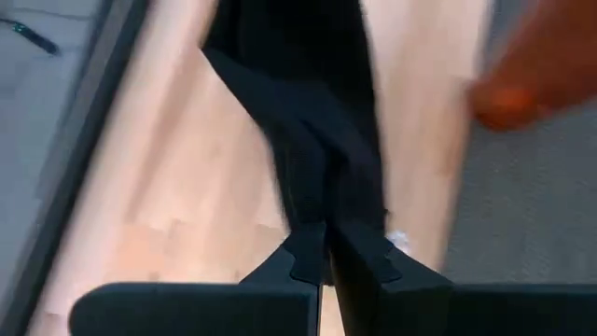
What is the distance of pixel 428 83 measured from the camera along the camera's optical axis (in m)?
0.284

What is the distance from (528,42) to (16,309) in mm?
469

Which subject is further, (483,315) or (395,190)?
(395,190)

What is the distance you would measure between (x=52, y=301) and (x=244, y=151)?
23.5 centimetres

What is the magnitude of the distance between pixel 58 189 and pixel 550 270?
44.8 centimetres

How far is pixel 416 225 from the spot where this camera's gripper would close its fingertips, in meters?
0.180

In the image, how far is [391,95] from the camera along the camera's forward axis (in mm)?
286

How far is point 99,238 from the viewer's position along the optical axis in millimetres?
294

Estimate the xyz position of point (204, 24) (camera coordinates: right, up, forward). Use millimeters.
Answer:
(-104, 157, 323)

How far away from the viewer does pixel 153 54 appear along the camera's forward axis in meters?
0.324

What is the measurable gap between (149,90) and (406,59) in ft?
0.865

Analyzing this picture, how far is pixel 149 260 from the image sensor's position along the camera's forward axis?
285 millimetres

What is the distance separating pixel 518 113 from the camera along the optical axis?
0.243m

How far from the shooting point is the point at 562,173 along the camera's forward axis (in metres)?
0.256

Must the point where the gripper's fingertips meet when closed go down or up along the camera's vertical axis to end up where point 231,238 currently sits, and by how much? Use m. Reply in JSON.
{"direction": "down", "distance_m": 0.043}

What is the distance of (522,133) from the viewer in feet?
0.872

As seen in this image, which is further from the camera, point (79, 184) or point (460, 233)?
point (79, 184)

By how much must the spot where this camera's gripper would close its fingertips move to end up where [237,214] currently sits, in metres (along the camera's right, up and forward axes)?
(-0.070, -0.021, 0.173)

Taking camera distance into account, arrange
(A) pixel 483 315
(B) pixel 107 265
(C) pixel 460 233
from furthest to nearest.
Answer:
(B) pixel 107 265 → (C) pixel 460 233 → (A) pixel 483 315

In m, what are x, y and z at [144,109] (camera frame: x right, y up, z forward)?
(-0.164, 0.064, 0.313)

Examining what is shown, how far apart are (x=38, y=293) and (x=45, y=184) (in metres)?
0.104

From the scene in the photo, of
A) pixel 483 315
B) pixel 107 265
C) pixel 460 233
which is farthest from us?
pixel 107 265

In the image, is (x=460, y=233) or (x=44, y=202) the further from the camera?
(x=44, y=202)

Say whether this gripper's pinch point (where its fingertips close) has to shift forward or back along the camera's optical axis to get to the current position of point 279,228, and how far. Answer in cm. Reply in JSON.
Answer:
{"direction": "forward", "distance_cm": 16.6}

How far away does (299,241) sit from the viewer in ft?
0.250

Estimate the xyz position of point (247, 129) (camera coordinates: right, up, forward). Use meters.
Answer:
(-0.052, 0.041, 0.297)

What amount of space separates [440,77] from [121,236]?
0.342 m
